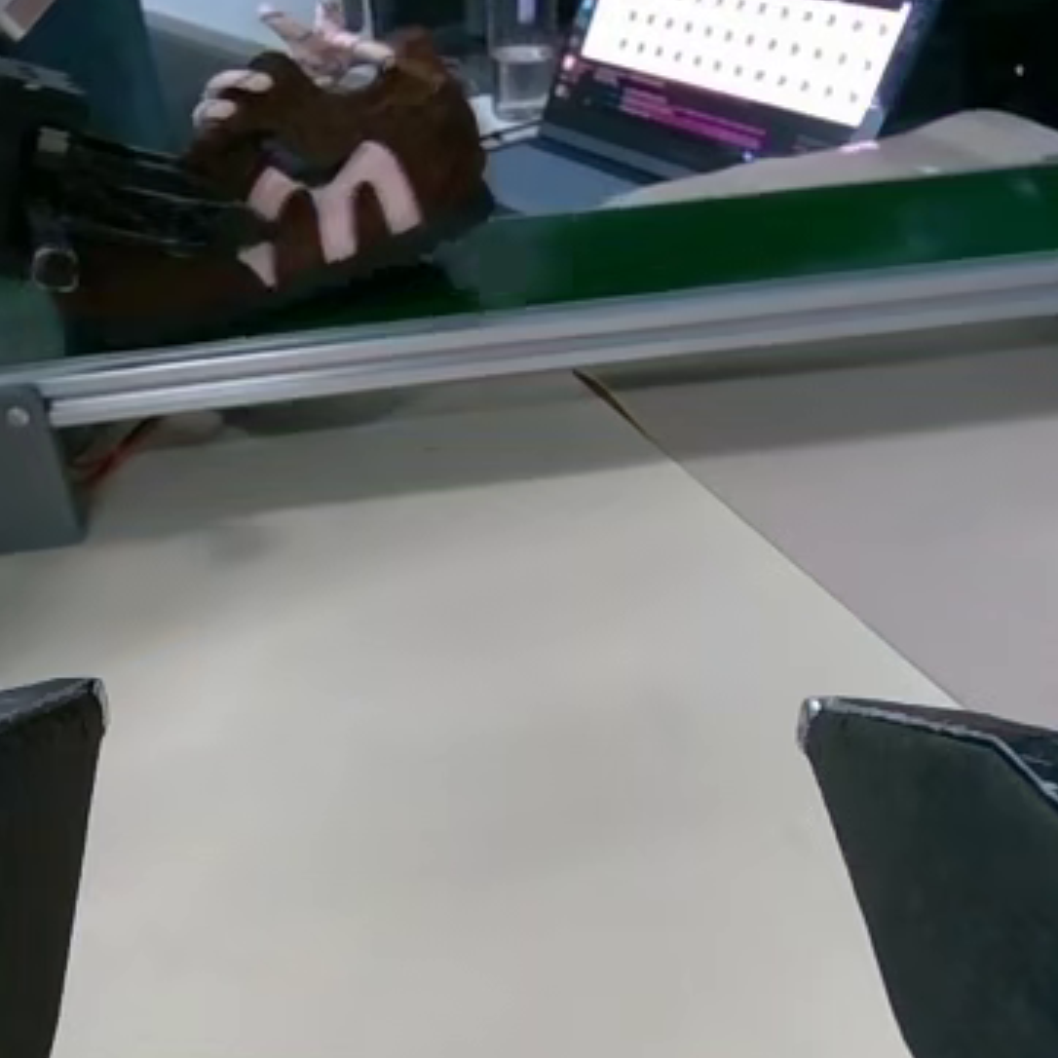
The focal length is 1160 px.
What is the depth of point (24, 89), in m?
0.368
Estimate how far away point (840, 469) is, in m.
0.447
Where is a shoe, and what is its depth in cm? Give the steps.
Position in the image: (363, 176)
Edge pixels: (218, 81), (301, 299)
Apparent span = sqrt((301 - 218)**2 + (299 - 81)**2) = 233 px
Physical span ~ 7.6 cm
Depth = focal length * physical span / apparent span = 1160 * 7.6 / 233 = 37.8 cm
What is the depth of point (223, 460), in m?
0.482
